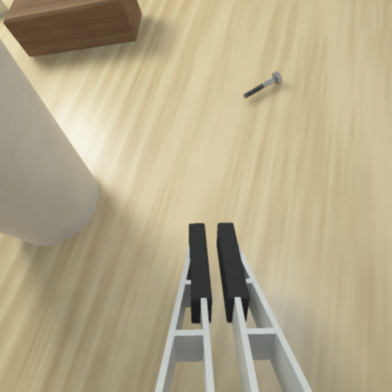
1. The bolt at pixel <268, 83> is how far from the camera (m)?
0.186 metres
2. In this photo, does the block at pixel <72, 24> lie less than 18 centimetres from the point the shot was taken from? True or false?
false
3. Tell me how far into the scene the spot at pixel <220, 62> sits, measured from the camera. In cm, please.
20.8 centimetres
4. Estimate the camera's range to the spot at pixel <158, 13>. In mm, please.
244 millimetres
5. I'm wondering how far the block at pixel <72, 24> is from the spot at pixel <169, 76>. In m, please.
0.081 metres
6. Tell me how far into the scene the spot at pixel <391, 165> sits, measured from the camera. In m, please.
0.155 metres
